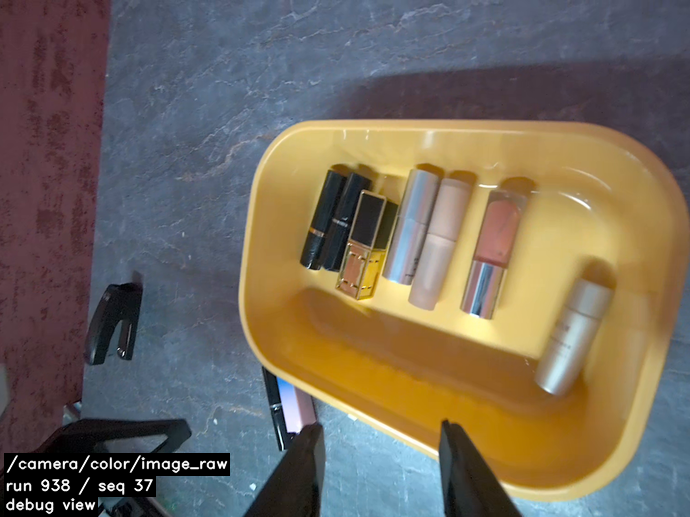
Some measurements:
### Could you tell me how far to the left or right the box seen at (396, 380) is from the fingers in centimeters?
Right 1.2 cm

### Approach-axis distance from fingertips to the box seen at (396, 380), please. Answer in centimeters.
~10.5 cm

